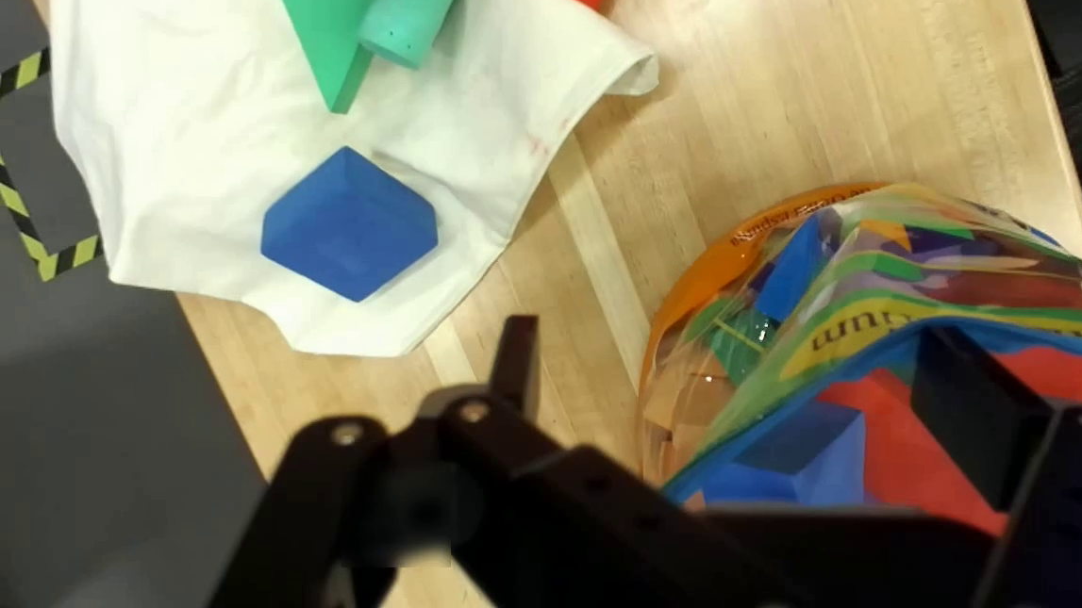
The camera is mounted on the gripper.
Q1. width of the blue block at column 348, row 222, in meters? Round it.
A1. approx. 0.08 meters

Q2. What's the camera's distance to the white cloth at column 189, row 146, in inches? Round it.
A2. approx. 17 inches

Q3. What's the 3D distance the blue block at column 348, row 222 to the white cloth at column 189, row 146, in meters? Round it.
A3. approx. 0.11 meters

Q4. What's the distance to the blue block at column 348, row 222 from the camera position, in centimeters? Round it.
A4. approx. 41 centimeters

